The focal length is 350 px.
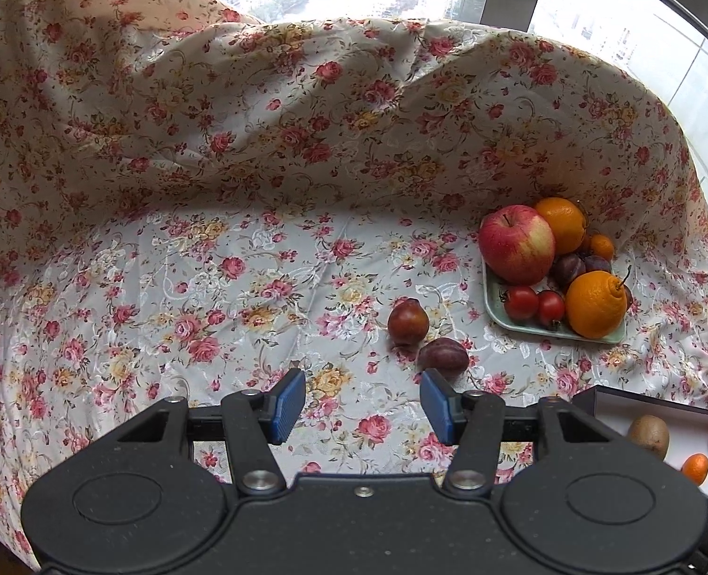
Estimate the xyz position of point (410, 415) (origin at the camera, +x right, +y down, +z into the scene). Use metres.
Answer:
(0.046, 0.105, 0.273)

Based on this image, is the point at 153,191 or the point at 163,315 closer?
the point at 163,315

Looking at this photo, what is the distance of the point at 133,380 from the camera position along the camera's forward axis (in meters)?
0.269

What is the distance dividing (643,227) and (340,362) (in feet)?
1.473

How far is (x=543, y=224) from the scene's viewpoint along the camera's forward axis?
286mm

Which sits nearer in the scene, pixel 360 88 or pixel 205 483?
pixel 205 483

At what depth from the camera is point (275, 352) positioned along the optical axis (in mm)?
295

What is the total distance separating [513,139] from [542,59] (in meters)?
0.093

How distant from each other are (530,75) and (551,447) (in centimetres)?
33.7

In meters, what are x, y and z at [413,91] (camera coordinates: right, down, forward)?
(0.053, -0.179, 0.283)

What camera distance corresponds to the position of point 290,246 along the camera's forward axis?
350mm

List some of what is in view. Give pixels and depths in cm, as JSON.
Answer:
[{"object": "reddish-brown plum", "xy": [408, 322], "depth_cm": 28.7}, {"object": "purple plum", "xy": [443, 357], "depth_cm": 27.2}, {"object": "floral cloth", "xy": [221, 280], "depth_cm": 32.8}, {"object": "green plate", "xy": [493, 308], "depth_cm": 32.2}]

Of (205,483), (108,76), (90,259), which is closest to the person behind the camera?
(205,483)

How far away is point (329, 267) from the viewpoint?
33.9 cm

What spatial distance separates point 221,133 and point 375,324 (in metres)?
0.249

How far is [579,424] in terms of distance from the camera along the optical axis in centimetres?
7.5

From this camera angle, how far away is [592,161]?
299mm

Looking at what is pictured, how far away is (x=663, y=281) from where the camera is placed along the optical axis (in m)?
0.352
